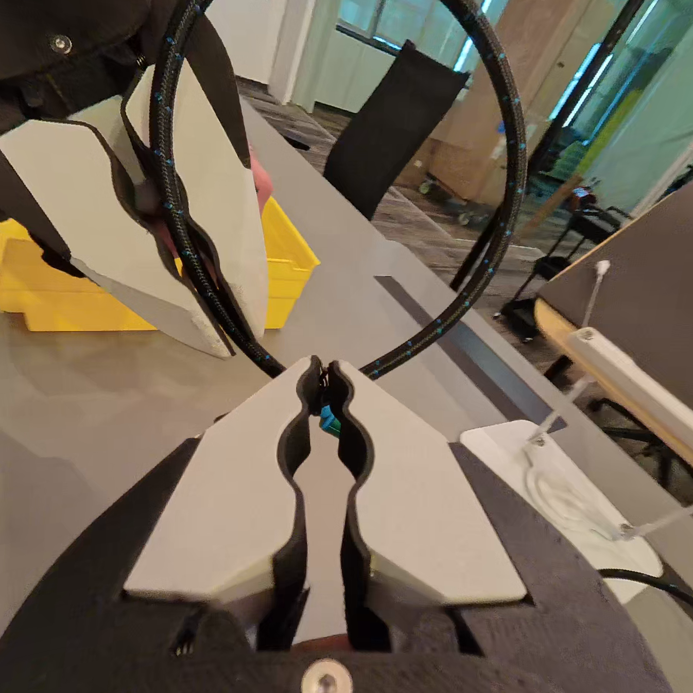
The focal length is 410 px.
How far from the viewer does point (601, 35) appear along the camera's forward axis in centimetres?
350.3

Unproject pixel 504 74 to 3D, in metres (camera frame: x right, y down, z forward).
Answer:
(0.050, -0.084, 0.151)

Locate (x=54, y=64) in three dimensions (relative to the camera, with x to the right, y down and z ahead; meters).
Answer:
(-0.089, -0.083, 0.134)

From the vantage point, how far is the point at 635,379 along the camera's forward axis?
0.366 metres

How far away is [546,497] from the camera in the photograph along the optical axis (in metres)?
0.460

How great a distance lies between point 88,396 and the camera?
1.132 feet

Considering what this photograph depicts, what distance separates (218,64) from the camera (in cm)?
14.8

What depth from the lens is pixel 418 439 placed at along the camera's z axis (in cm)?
9.5

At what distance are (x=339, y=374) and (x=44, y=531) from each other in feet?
0.865

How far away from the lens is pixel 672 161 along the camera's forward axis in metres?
3.775

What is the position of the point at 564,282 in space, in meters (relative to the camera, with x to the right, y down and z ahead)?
(0.221, -0.057, 0.452)

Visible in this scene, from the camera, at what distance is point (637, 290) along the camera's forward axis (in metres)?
0.425

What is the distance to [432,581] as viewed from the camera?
0.202 ft
